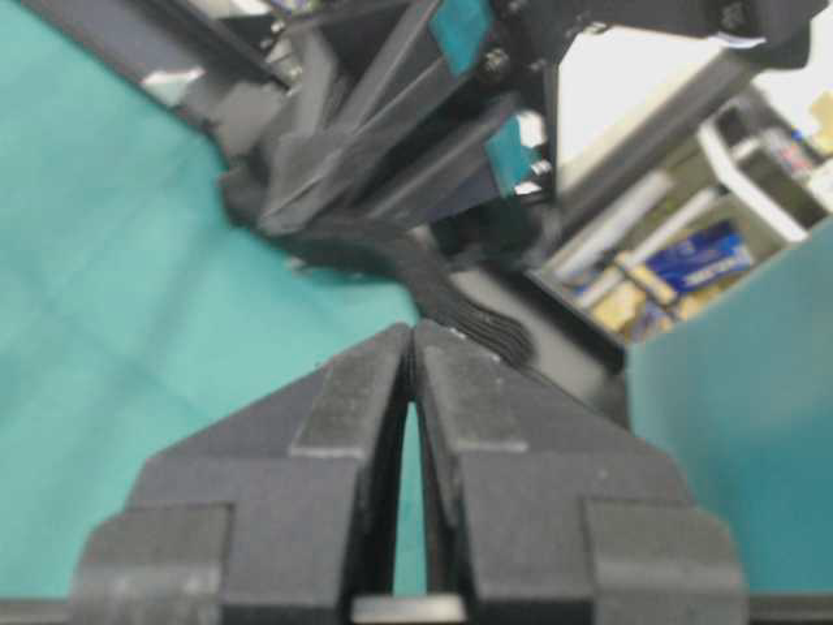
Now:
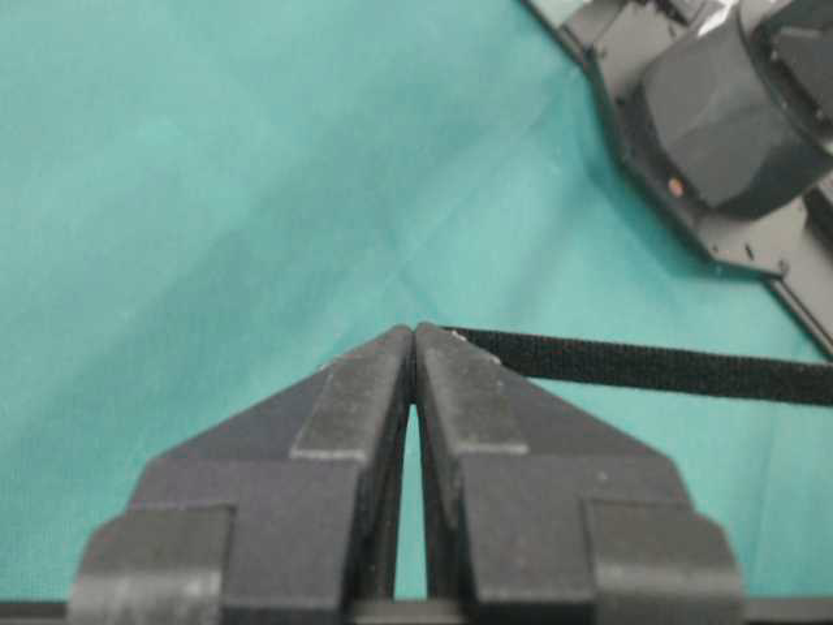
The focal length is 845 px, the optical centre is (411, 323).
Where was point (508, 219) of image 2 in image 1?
[148, 256]
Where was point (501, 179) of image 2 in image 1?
[138, 226]
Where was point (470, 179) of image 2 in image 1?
[107, 229]
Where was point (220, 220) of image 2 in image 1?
out of view
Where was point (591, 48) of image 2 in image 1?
[206, 120]
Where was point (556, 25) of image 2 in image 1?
[170, 105]
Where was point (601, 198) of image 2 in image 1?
[238, 233]
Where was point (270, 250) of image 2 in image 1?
out of view
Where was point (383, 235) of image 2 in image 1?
[25, 278]
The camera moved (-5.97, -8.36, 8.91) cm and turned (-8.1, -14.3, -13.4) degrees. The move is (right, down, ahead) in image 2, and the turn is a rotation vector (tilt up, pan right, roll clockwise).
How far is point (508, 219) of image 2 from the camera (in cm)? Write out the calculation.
Match in image 1: (148, 256)
Lens distortion: small
Corrected for the turn = (148, 256) rotated by (8.1, 14.3, 13.4) degrees = (398, 105)
Parallax in y = 105 - 219 = -114 px
Pixels from centre = 105 - 323 = -218 px
Depth = (focal length × move down - pixels from centre × move ahead) / parallax = (845 × (-8.36) - (-218) × 8.91) / (-114) = (-7064.2 - (-1942.38)) / (-114) = -5121.82 / (-114) = 44.9 cm
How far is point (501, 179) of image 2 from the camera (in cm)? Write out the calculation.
Match in image 1: (138, 226)
Lens distortion: small
Corrected for the turn = (138, 226) rotated by (8.1, 14.3, 13.4) degrees = (394, 73)
Parallax in x = 394 - 501 = -107 px
Pixels from centre = 394 - 411 = -17 px
Depth = (focal length × move right - pixels from centre × move ahead) / parallax = (845 × (-5.97) - (-17) × 8.91) / (-107) = (-5044.65 - (-151.47)) / (-107) = -4893.18 / (-107) = 45.7 cm
